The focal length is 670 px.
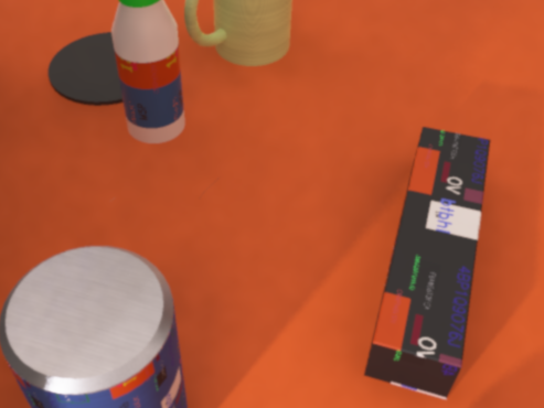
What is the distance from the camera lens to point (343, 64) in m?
0.582

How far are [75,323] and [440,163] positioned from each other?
0.891ft

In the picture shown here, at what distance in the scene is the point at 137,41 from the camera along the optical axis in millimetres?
443

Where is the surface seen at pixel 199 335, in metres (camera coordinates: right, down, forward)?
(-0.043, 0.078, 0.395)

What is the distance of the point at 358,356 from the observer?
15.36 inches

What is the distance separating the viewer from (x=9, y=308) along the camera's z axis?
274 mm

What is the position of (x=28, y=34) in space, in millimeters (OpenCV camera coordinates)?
(-224, -156, 604)

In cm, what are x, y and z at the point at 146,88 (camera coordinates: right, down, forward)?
(-8.9, -8.2, 47.0)

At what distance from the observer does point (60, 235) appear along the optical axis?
0.443m

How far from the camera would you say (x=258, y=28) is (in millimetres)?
551

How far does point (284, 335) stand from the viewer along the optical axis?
39.8 centimetres

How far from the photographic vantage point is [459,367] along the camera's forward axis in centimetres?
34.9

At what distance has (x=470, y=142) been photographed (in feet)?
1.520
